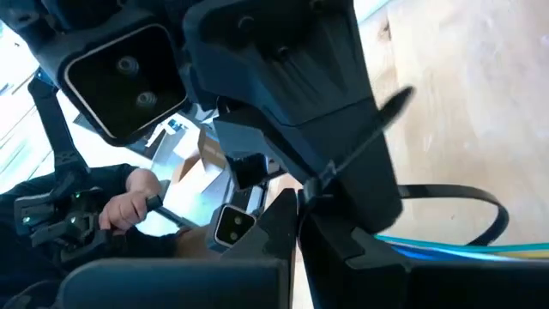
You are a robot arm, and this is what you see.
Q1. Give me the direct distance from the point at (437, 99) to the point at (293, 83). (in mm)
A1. 169

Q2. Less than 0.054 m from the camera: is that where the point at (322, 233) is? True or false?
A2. false

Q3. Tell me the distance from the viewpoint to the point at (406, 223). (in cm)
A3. 18

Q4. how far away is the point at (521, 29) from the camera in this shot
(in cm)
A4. 18

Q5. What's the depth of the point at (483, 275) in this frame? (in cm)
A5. 3

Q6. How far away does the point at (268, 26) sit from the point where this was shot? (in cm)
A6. 9

